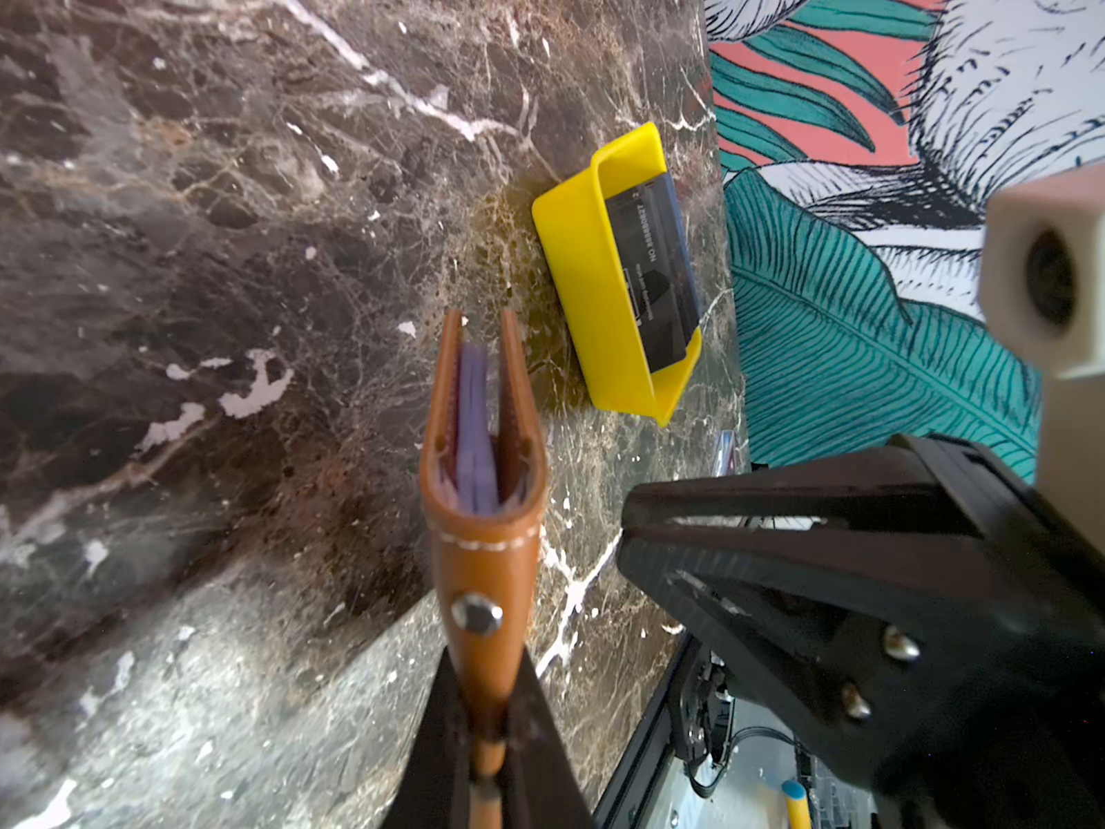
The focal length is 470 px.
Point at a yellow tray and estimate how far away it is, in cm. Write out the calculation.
Position in the image: (573, 226)
Opposite edges: (592, 156), (645, 415)
Span in the image = √((645 − 592)² + (415 − 156)²) = 264 px
True span ≈ 11.9 cm
Distance = focal length × true span ÷ span in the image = 470 × 11.9 ÷ 264 = 21.2 cm
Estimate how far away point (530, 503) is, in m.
0.06
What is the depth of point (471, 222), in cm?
19.7
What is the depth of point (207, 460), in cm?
11.8
